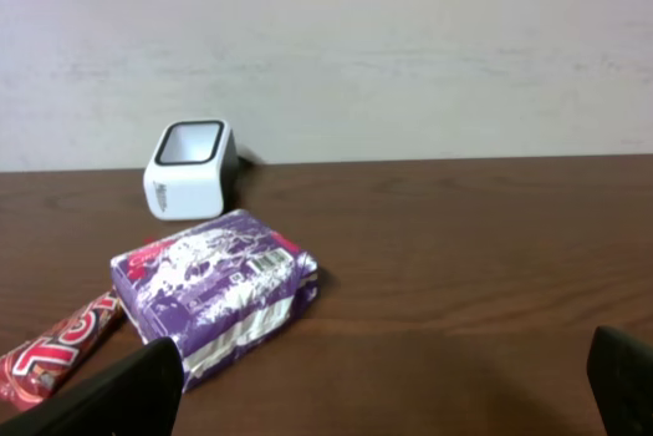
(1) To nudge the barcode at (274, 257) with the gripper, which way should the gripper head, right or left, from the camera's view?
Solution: left
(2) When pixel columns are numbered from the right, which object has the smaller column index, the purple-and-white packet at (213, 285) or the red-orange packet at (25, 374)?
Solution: the purple-and-white packet
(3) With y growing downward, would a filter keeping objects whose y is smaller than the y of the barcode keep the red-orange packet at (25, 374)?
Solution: no
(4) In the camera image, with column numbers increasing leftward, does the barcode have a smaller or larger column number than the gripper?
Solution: larger
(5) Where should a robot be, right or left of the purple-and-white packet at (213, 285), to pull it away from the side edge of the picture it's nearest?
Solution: right
